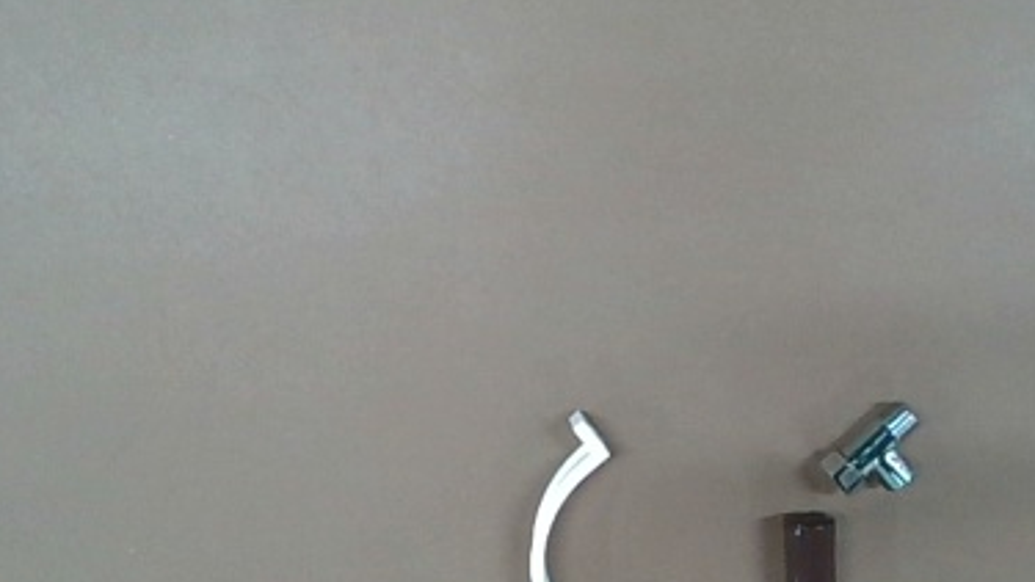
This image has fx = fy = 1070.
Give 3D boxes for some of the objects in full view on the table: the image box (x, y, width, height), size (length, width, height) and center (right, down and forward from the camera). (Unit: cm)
- metal T-shaped fitting: [820, 403, 99, 91], [4.9, 4.8, 1.8], [19.8, 8.7, 58.9] cm

